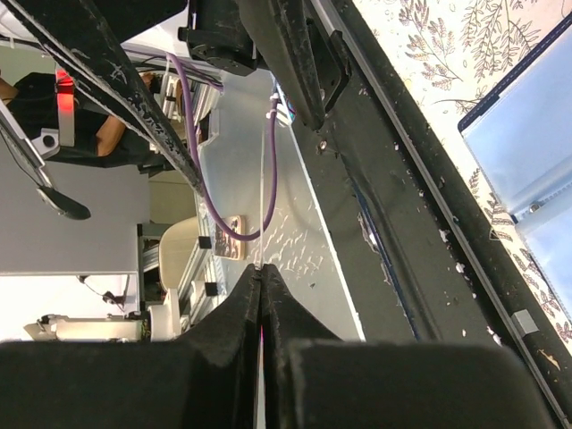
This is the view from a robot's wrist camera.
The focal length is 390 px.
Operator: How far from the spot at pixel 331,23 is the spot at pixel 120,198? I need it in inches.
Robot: roughly 81.3 inches
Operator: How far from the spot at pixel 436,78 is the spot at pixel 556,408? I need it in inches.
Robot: roughly 8.9 inches
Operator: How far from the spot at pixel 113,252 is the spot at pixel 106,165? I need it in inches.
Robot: roughly 27.6 inches
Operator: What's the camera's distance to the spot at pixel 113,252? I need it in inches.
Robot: roughly 82.6 inches
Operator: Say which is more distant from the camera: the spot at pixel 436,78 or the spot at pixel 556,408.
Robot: the spot at pixel 436,78
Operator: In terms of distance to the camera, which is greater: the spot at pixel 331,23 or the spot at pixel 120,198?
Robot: the spot at pixel 120,198
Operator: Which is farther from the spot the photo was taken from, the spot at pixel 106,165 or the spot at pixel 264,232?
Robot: the spot at pixel 106,165
